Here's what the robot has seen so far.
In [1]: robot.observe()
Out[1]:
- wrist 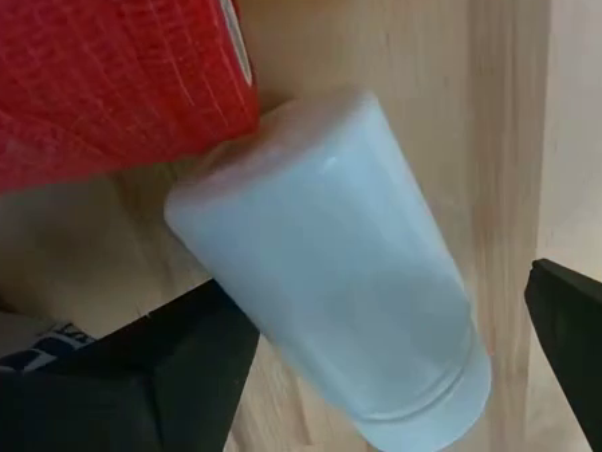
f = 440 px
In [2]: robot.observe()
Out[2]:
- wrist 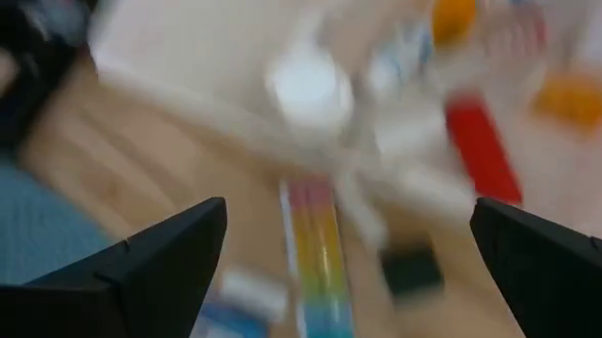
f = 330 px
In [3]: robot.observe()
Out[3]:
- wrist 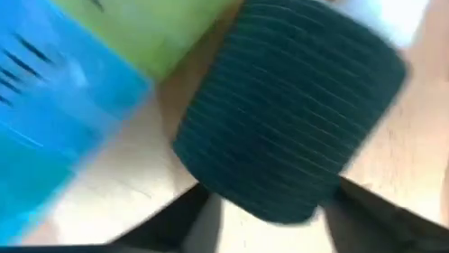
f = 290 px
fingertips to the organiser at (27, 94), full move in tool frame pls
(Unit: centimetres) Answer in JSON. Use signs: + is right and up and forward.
{"right_cm": -6.3, "up_cm": 4.1, "forward_cm": -2.8}
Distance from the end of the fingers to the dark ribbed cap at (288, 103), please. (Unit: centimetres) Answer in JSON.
{"result_cm": 4.3}
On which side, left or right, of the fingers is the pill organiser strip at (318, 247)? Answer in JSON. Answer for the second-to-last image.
{"result": "left"}
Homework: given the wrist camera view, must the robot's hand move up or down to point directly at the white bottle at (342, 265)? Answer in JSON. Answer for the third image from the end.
{"result": "up"}
